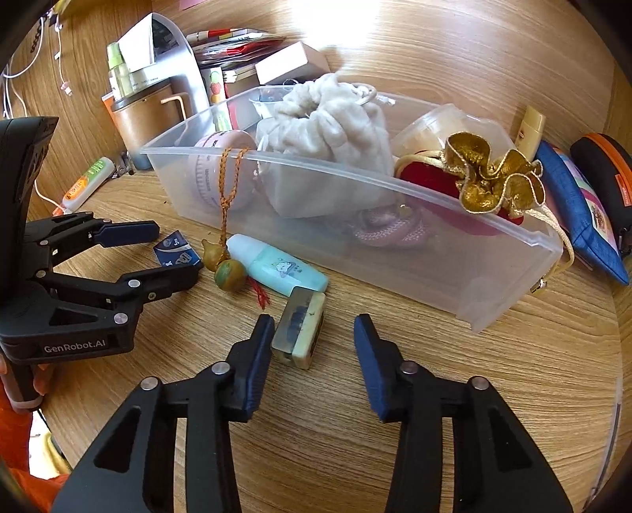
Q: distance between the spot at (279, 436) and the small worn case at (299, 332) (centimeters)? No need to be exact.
5 centimeters
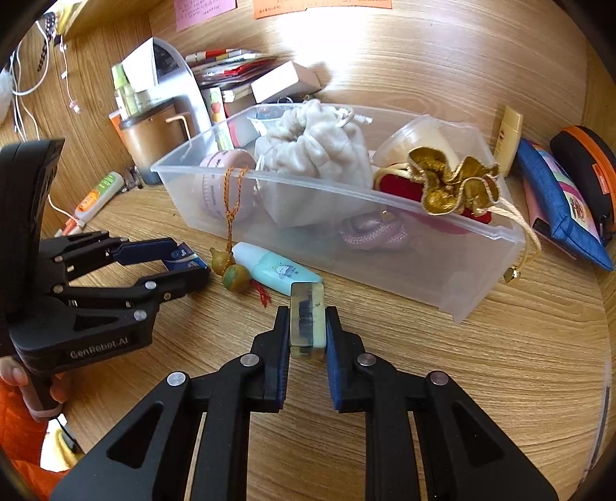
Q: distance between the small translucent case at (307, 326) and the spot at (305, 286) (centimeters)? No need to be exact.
2 centimeters
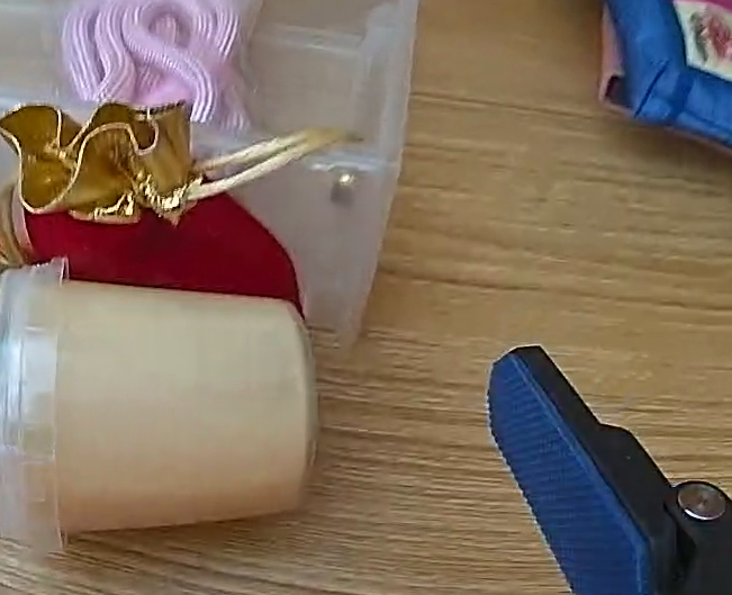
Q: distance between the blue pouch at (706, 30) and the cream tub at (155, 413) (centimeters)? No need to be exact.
24 centimeters
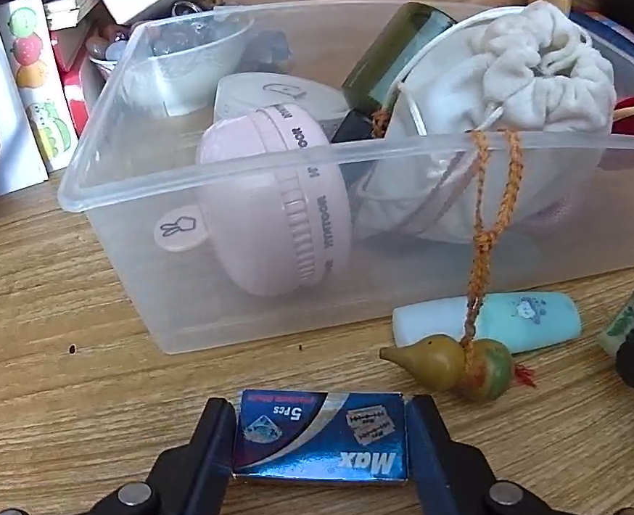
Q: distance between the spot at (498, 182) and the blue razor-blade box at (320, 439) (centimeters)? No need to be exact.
8 centimeters
